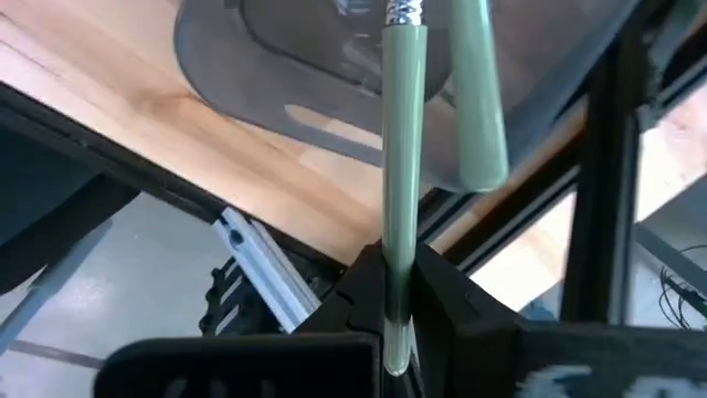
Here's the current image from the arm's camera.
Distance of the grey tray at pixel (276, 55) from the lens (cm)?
roughly 18.7 cm

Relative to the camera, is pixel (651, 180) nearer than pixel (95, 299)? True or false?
true

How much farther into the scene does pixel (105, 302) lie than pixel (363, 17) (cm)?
roughly 90.3 cm

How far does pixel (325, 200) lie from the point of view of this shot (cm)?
roughly 24.9 cm

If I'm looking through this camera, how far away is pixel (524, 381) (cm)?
roughly 3.8 cm

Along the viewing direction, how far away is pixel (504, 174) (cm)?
roughly 12.5 cm

